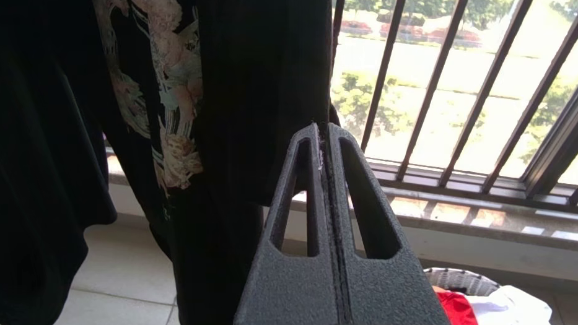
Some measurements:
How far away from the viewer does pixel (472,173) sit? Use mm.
approx. 1190 mm
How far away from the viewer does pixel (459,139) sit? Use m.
approx. 1.060 m
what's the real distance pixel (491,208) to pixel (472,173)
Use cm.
approx. 11.3 cm
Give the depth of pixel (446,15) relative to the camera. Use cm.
approx. 86.9 cm
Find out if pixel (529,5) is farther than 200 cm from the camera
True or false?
false
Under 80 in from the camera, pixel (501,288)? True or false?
true
